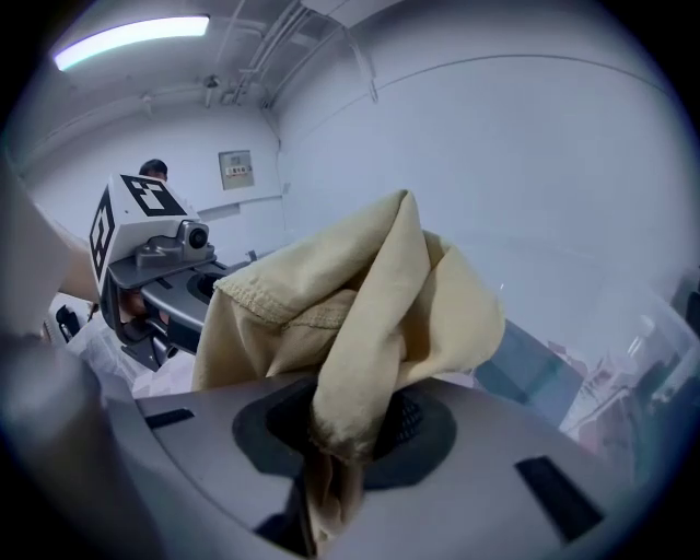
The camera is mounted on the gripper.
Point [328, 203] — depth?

Maybe 70.8 inches.

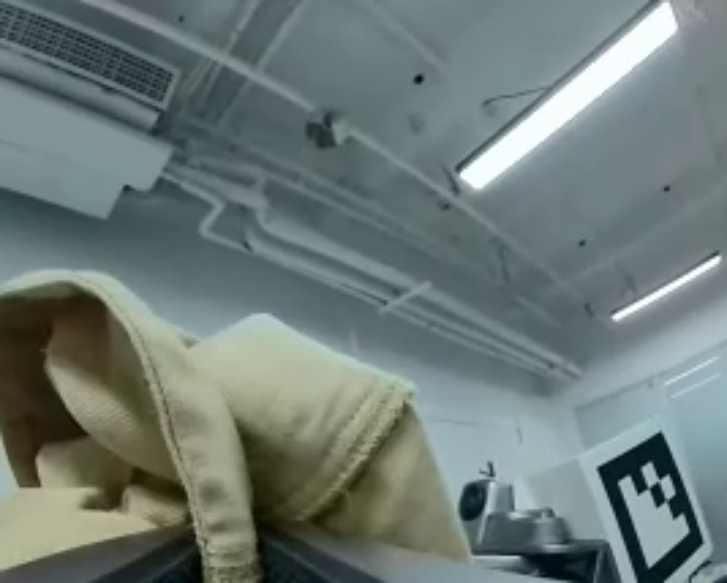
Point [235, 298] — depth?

Maybe 90.4 inches.

